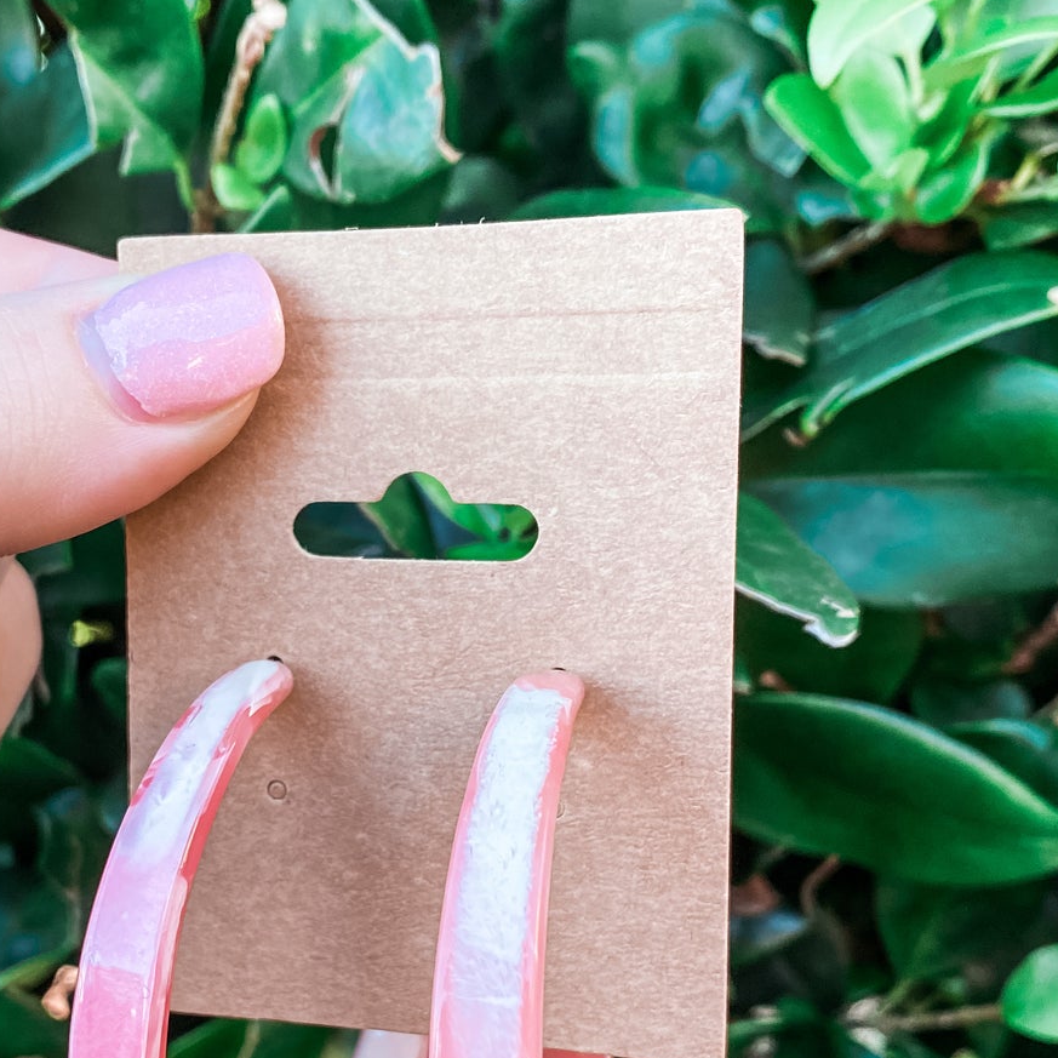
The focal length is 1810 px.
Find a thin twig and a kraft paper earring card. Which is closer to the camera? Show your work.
Thin twig: pixel (236, 96), depth ≈ 21.5 cm
Kraft paper earring card: pixel (442, 638), depth ≈ 16.5 cm
Compare the depths: 16.5 < 21.5
Answer: kraft paper earring card
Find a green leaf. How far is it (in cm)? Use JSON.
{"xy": [928, 330], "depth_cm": 19.8}
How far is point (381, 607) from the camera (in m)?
0.17
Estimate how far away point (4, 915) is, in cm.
24.9
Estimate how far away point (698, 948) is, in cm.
16.2
